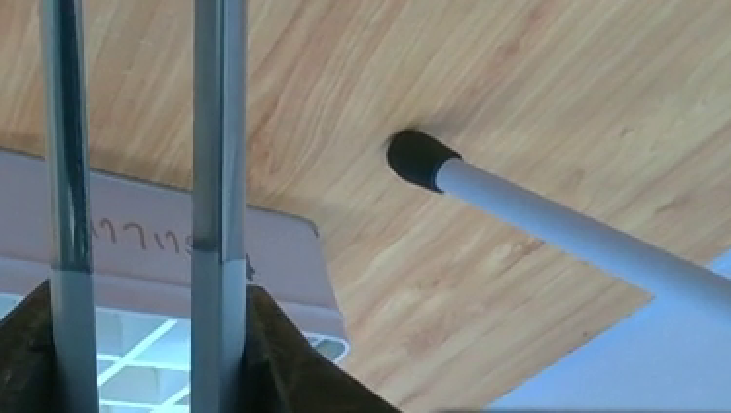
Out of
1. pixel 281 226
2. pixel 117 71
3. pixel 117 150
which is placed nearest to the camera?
pixel 117 71

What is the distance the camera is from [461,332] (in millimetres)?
543

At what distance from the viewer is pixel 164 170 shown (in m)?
0.31

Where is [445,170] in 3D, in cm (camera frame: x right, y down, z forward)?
(2.7, -1.3, 31.9)

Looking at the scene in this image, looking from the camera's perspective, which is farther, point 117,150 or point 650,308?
point 650,308

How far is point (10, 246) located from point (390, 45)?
14.5 cm

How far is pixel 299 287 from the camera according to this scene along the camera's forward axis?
1.144 ft

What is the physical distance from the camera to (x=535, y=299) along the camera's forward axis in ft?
1.73

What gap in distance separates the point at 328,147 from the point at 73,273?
234 millimetres

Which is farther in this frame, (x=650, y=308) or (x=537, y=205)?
(x=650, y=308)

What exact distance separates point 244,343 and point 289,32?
18.1cm

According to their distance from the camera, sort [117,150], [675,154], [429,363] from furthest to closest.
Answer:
1. [429,363]
2. [675,154]
3. [117,150]

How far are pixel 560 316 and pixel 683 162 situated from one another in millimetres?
162

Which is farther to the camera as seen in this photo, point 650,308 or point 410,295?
point 650,308

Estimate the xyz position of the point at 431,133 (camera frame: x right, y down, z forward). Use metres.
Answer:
(0.024, -0.029, 0.344)

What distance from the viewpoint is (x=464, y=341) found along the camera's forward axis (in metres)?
0.56

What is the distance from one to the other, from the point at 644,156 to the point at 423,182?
13.3cm

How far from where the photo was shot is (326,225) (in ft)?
1.26

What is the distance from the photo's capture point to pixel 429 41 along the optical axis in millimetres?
297

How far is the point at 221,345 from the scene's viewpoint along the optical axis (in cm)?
10.0

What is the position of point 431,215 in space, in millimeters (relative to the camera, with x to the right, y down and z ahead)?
(28, 4, 403)

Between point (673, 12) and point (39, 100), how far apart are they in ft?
0.74

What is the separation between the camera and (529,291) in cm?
51.2
